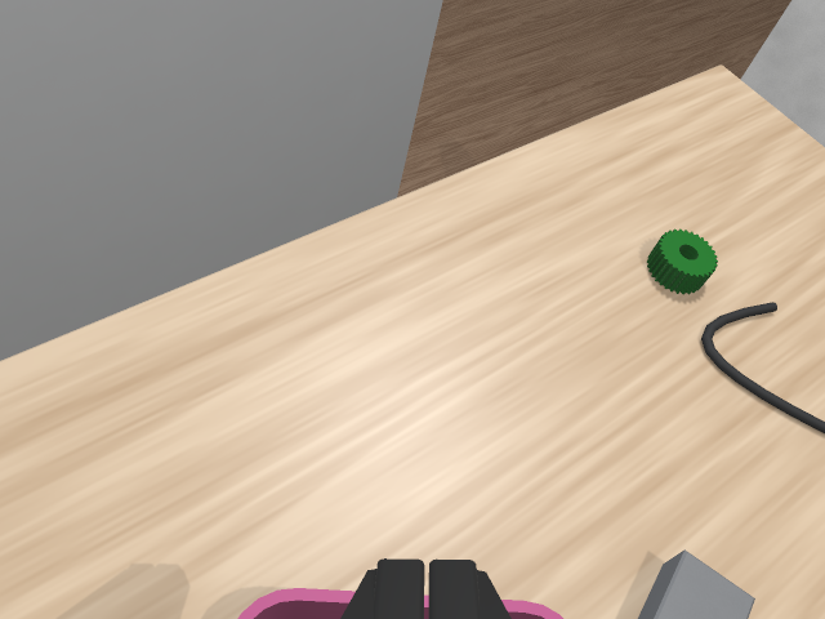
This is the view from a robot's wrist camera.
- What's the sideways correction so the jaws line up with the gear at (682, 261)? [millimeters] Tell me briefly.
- Just about 123 mm to the right.
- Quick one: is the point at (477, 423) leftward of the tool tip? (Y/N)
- N
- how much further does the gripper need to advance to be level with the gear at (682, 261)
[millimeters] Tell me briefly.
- Close to 257 mm.
